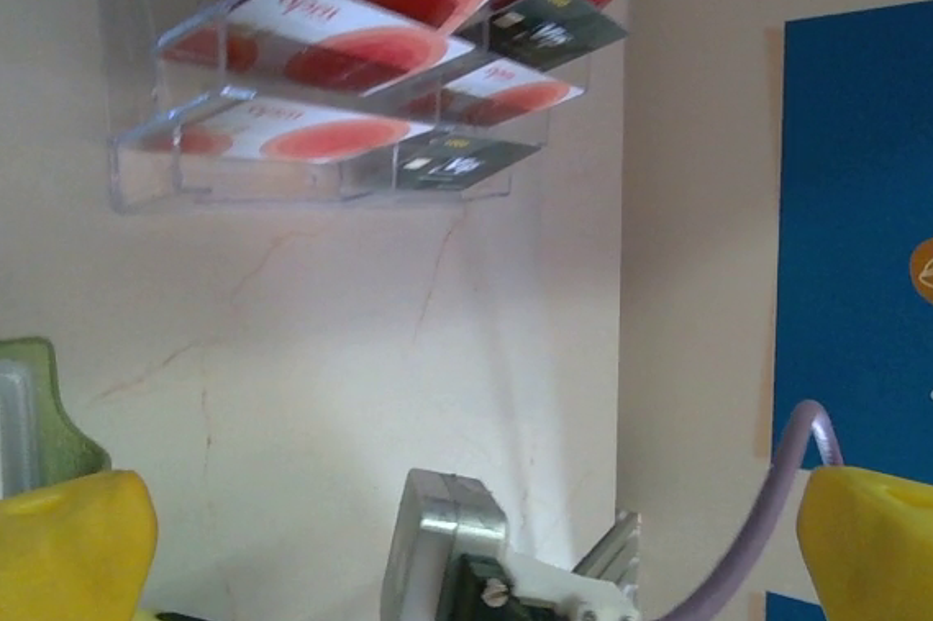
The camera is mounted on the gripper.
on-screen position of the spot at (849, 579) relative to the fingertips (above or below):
Below.
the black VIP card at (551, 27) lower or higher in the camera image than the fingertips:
Higher.
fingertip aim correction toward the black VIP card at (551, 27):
3.4 cm right, then 4.4 cm up.
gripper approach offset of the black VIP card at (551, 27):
21.6 cm.
